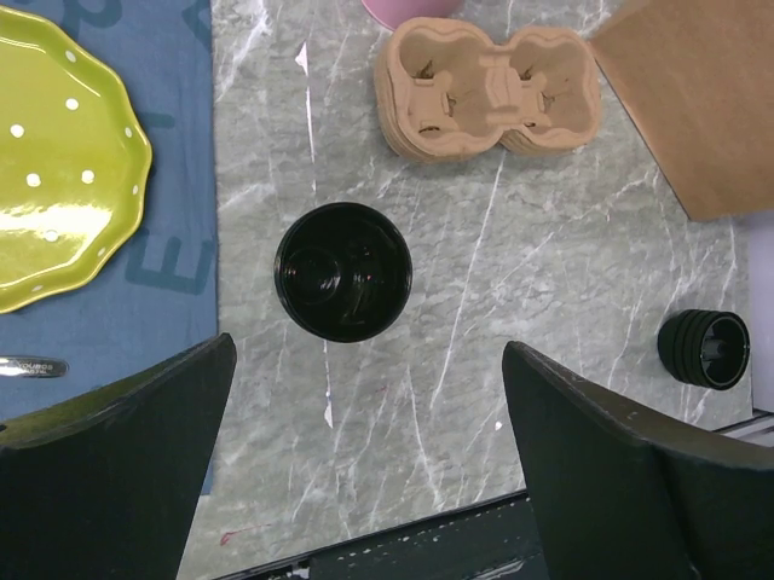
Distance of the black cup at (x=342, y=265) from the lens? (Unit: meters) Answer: 0.355m
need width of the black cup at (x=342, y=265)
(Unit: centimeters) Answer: 8.8cm
